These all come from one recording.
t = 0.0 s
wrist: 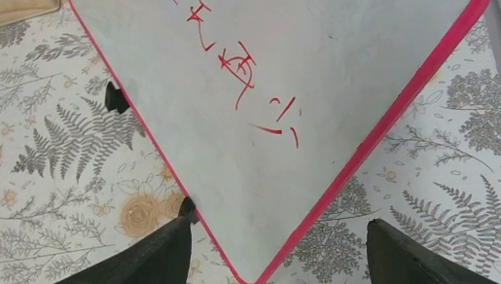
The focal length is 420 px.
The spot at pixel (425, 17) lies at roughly 17.0 cm from the camera.
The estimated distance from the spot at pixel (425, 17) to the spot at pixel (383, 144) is 24.5 cm.
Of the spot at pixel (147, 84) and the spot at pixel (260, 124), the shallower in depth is the spot at pixel (260, 124).
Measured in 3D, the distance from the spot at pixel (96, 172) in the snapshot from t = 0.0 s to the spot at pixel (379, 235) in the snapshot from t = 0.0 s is 38.6 cm.
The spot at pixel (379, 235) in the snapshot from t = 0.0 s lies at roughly 12.5 cm from the camera.
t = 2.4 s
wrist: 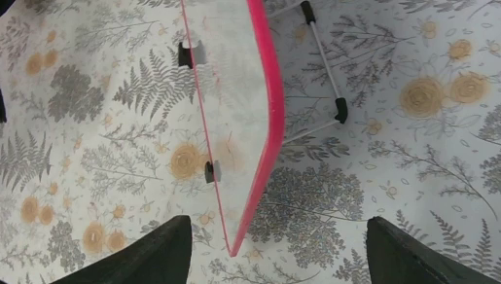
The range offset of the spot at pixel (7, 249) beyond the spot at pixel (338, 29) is 19.2 cm.
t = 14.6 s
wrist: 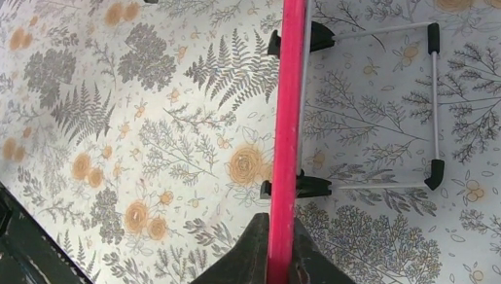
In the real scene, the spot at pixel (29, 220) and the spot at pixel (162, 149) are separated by 28.6 cm, point to point.
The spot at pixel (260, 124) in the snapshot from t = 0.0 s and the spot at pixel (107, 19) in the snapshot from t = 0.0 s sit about 25.2 cm from each other.
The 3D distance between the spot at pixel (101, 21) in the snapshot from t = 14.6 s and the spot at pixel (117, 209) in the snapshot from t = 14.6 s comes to 30.6 cm.
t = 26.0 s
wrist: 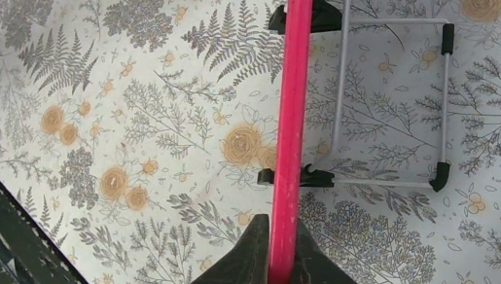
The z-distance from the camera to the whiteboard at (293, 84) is 10.2 cm.
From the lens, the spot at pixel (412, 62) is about 38.9 cm away.
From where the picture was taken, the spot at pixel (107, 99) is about 54.5 cm away.
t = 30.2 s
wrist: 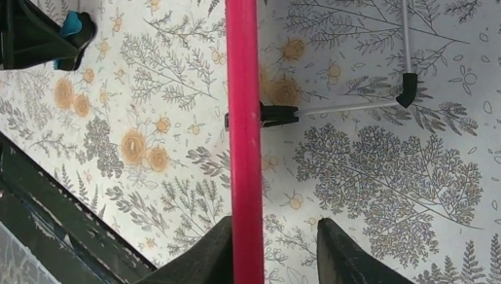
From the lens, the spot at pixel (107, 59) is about 51.6 cm away.
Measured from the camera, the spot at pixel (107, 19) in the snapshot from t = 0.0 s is 44.7 cm away.
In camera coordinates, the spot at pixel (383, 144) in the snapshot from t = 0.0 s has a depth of 40.2 cm.
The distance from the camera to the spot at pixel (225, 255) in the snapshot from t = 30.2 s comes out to 10.9 cm.
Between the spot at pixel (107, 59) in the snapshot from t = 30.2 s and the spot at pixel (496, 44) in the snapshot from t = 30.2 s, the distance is 40.9 cm.
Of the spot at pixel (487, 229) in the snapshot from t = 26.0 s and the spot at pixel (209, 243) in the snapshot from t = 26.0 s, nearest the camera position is the spot at pixel (487, 229) in the snapshot from t = 26.0 s.
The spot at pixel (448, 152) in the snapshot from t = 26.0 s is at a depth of 35.5 cm.
